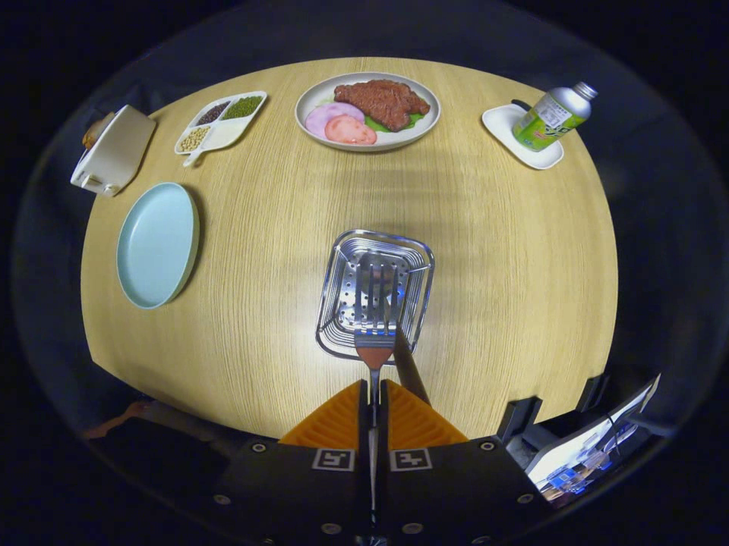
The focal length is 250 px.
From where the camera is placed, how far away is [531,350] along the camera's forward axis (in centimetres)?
24.3

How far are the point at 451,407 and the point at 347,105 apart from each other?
46.7cm

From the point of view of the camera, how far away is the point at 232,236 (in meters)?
0.277

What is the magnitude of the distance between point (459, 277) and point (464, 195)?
0.113 meters

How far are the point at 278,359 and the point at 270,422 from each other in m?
0.120

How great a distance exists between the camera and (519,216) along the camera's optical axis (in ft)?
0.849

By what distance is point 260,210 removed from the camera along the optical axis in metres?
0.277

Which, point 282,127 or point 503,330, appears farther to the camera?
point 282,127

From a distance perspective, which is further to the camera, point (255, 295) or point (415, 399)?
point (255, 295)

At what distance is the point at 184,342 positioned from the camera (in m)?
0.277

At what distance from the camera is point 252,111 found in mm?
280

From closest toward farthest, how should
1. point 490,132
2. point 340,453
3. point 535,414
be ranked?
point 340,453 < point 535,414 < point 490,132

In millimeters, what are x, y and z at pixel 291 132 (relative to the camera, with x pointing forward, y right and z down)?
(285, -103, -227)

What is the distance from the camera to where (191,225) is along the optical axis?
0.824 feet

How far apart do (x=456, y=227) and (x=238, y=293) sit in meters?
0.268

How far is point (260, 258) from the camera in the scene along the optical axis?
0.273 m

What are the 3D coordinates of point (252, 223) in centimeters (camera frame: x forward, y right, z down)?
(27.7, -13.6, -7.0)

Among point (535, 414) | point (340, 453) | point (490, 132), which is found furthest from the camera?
point (490, 132)

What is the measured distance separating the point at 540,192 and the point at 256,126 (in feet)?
1.396

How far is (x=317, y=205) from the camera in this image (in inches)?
10.76

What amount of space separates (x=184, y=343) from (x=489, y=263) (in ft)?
1.384

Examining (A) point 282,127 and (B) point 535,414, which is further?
(A) point 282,127

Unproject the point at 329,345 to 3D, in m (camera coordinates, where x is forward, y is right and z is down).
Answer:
(0.260, -0.039, 0.091)
